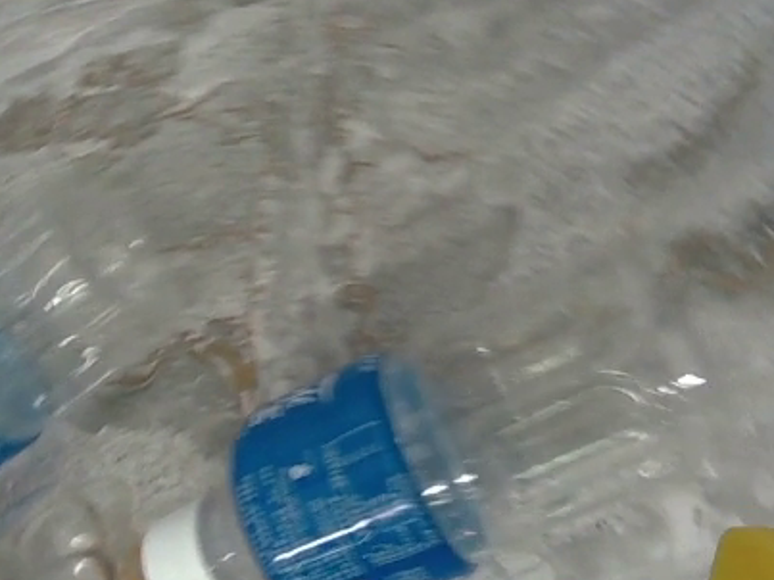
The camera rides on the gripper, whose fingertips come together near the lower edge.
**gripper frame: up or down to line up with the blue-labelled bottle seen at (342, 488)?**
down

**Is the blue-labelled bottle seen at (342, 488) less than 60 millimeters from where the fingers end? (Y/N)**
N

